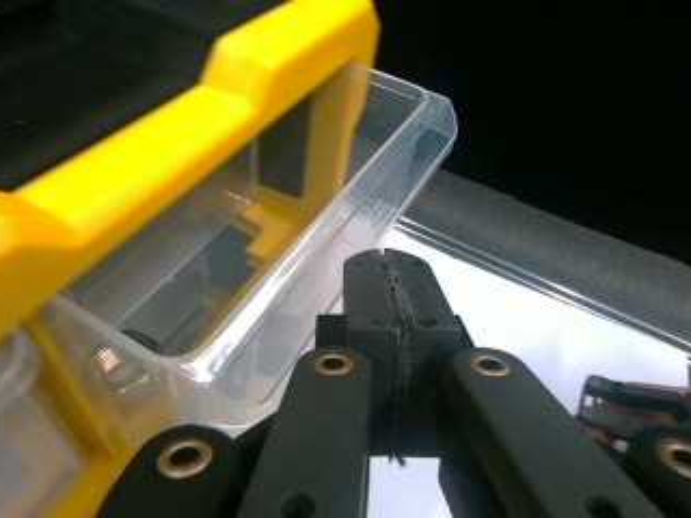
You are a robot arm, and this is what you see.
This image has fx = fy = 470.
- As seen in the photo, which lies farther from the camera: the surface at <57, 104> or the surface at <670, 415>?
- The surface at <670, 415>.
- how far the surface at <57, 104> from the surface at <594, 279>
Roughly is fine.
- Roughly 1521 mm.
- So how far away from us is the surface at <31, 363> in this picture? Roughly is fine.
- Roughly 80 mm.
- Estimate the distance that separates the surface at <31, 363> and the surface at <80, 450>. Roughly is fine.
- Roughly 59 mm.
- How far from the camera would you say the surface at <594, 279> is? Roughly is fine.
- Roughly 1389 mm.
